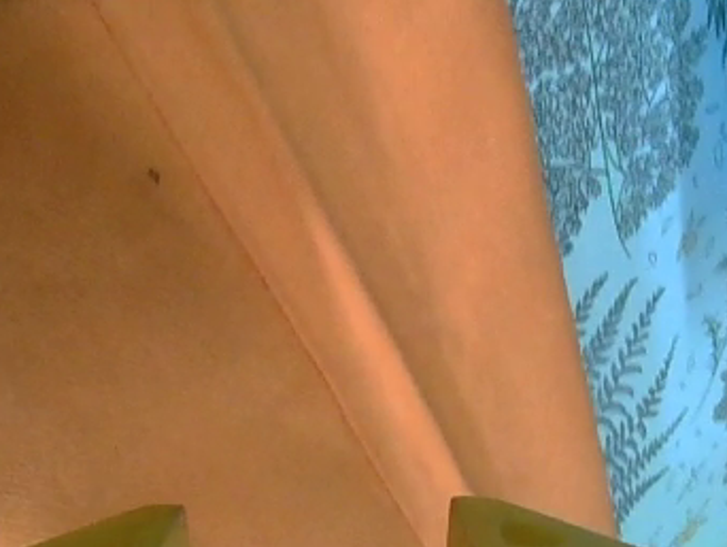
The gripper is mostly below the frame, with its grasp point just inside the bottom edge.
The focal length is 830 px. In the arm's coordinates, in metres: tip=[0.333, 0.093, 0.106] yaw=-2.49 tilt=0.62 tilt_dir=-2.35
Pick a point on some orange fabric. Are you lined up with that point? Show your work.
Orange fabric: at (71, 184)
Where the gripper would land, going straight down: (83, 317)
Error right in the picture ≈ 0.003 m
Error up in the picture ≈ 0.023 m
Picture right, in the arm's axes = (cos(yaw), sin(yaw)) = (cos(-2.49), sin(-2.49)) = (-0.795, -0.606)
Picture up, in the arm's axes = (-sin(yaw), cos(yaw)) = (0.606, -0.795)
Move = error right × picture right + error up × picture up = 0.003 × (-0.795, -0.606) + 0.023 × (0.606, -0.795) = (0.012, -0.020) m
Target = tip + move = (0.333, 0.093) + (0.012, -0.020) = (0.345, 0.073) m
Distance to move = √(0.012² + (-0.020)²) = 0.023 m
Lined up (within 0.02 m)? 0.023 ≥ 0.02, so no
